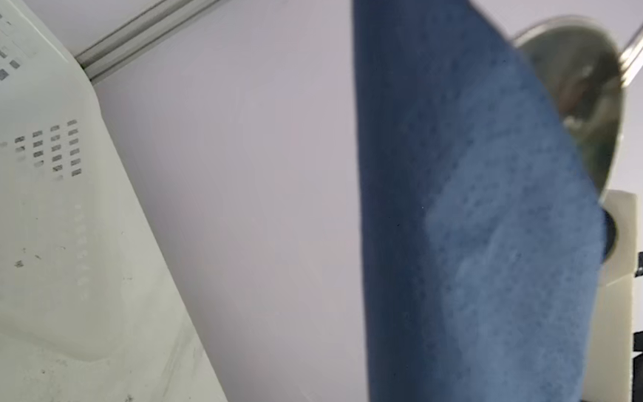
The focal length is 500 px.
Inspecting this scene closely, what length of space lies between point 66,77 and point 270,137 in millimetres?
322

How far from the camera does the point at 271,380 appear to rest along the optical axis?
695 millimetres

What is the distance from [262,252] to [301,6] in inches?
12.70

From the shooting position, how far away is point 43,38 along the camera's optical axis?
0.406 meters

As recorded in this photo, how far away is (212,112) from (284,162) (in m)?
0.124

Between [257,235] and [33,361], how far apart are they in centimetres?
36.8

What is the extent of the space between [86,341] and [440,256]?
25.9cm

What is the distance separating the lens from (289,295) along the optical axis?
0.699m

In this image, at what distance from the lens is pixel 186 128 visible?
73.4cm

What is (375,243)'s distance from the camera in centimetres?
6.5

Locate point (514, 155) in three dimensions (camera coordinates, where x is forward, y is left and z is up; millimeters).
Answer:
(64, -25, 5)

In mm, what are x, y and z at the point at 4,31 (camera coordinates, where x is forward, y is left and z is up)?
(393, 237, 116)

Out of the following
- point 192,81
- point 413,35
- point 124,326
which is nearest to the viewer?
point 413,35

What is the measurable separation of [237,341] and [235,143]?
0.865ft

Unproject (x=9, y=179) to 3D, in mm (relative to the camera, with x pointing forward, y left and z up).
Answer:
(396, 241, 14)

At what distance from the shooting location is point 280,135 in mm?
714

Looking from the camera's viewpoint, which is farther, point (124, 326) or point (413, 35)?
point (124, 326)

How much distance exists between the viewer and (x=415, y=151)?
0.199 ft

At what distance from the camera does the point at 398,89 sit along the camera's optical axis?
6.0 cm

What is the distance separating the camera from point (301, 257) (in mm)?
700

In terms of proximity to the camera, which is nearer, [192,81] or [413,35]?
[413,35]

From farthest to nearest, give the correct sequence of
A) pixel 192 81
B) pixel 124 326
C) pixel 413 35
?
pixel 192 81 > pixel 124 326 > pixel 413 35
